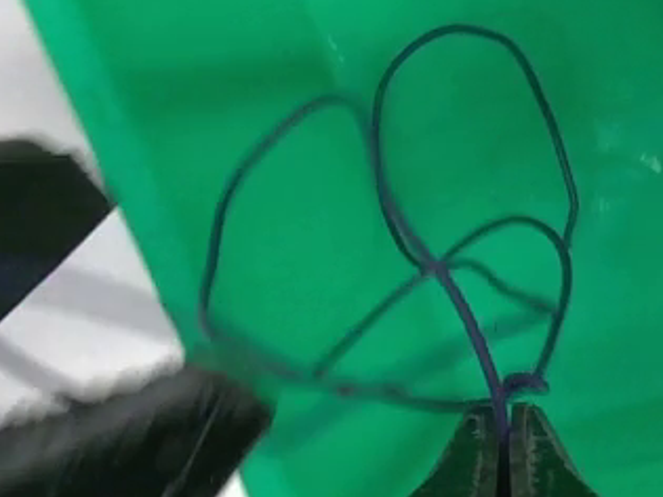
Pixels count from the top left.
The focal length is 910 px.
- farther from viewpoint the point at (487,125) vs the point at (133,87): the point at (487,125)
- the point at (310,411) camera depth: 183 millimetres
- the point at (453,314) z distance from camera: 231 millimetres
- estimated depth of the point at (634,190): 202 millimetres
